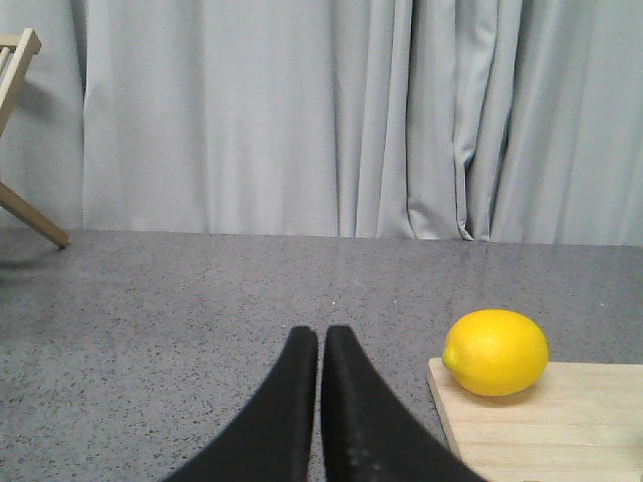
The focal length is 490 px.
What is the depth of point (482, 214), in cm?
74.5
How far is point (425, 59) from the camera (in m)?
0.662
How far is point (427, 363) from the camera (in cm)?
46.9
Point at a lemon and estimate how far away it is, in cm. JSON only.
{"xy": [498, 351], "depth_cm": 37.2}
